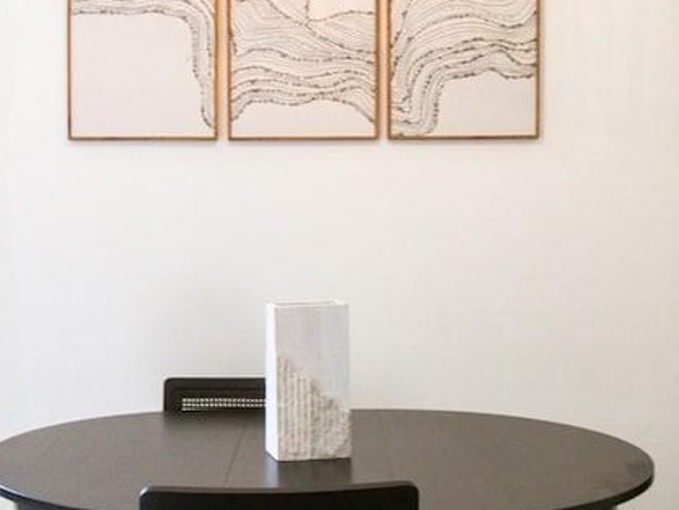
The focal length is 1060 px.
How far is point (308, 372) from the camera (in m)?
2.053
